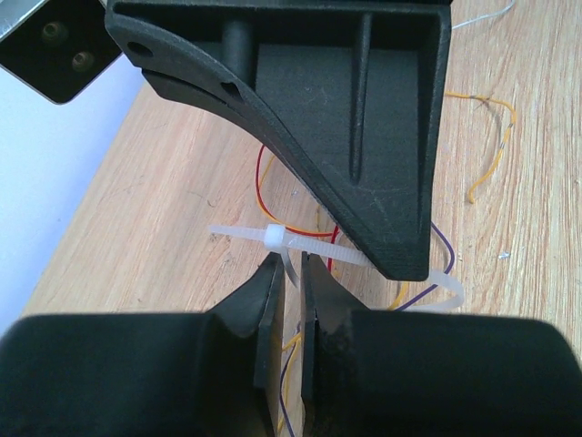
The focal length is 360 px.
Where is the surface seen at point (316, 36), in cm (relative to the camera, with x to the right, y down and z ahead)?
(0.7, -5.4, 10.5)

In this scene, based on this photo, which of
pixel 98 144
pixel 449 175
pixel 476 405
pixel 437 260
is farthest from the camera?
pixel 98 144

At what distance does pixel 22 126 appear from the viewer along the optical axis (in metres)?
0.541

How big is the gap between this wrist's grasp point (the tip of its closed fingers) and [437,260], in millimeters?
107

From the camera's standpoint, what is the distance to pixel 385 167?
0.106 meters

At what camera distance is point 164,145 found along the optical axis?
481 millimetres

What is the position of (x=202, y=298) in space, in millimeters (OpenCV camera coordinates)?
(-76, 67, 303)

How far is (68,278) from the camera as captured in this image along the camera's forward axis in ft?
1.506

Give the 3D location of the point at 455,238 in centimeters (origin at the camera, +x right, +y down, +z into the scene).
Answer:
(9.5, 1.1, 20.6)

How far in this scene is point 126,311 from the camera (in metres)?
0.355

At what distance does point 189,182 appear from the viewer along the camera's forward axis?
399 mm

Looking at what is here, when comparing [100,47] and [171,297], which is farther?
[171,297]

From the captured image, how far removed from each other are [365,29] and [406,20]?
0.012 m

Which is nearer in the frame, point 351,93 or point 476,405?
point 476,405

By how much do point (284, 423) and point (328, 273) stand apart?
0.481 feet

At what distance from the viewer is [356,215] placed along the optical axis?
10.5 centimetres

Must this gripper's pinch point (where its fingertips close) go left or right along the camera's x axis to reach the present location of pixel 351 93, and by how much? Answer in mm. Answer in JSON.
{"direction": "right", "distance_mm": 24}

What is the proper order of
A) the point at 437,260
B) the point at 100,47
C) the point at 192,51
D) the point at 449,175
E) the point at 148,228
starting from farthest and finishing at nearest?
the point at 148,228, the point at 449,175, the point at 437,260, the point at 100,47, the point at 192,51

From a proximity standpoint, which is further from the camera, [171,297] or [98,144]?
[98,144]

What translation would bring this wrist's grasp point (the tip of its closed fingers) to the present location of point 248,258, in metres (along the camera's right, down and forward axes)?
(-0.029, 0.013, 0.144)

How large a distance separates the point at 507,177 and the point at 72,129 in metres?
0.646

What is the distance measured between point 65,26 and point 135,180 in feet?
1.232

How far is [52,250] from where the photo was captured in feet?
1.861

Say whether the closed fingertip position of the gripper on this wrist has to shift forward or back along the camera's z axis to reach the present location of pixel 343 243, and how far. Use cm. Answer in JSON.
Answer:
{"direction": "forward", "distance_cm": 9.7}

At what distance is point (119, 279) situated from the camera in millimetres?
389

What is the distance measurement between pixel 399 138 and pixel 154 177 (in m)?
0.403

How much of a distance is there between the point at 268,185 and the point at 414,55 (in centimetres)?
22.1
